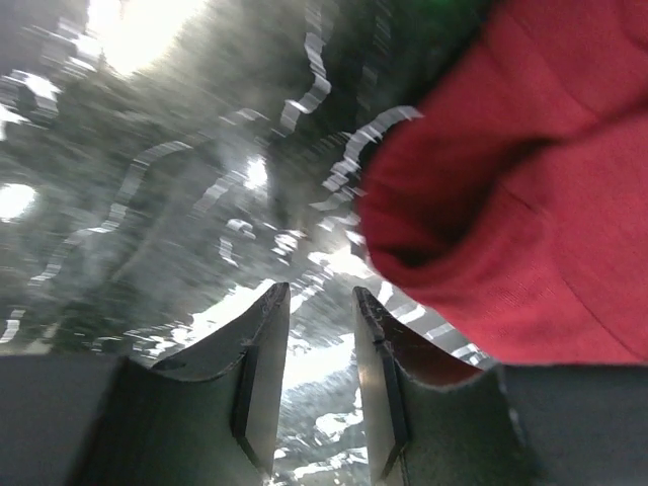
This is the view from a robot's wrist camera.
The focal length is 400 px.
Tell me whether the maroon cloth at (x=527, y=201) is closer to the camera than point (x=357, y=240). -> yes
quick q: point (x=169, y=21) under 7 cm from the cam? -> no
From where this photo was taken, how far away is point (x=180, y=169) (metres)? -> 0.131 m
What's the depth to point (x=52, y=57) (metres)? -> 0.109 m
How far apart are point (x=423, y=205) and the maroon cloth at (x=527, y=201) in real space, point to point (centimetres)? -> 3.2 cm
